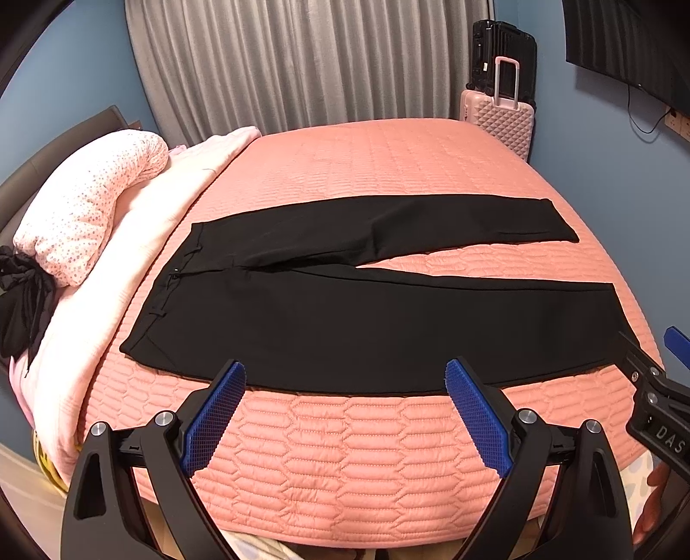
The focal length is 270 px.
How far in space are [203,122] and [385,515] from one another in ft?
7.237

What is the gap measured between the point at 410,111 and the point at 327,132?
797 millimetres

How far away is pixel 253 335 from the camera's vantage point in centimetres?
37.8

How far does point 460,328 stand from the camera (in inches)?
13.81

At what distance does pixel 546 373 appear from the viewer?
28.0 centimetres

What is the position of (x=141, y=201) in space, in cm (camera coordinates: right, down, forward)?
(-76.2, -32.1, 73.9)

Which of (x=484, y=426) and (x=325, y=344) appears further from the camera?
(x=325, y=344)

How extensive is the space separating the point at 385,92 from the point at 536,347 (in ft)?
5.595

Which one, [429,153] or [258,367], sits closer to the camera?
[258,367]

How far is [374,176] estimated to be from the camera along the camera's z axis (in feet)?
2.236

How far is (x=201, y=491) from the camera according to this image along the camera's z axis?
230 millimetres

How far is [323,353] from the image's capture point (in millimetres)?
350

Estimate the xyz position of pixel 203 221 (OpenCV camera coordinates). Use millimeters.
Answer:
(-396, -186, 650)

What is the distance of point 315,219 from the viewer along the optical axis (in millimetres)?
559

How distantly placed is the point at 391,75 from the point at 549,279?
5.191 feet

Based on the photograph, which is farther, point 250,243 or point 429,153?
point 429,153

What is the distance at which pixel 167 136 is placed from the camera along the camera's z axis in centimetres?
154.0

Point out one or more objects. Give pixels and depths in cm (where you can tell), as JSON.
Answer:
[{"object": "pillow", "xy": [91, 207]}, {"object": "bed", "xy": [388, 172], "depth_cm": 69.3}]
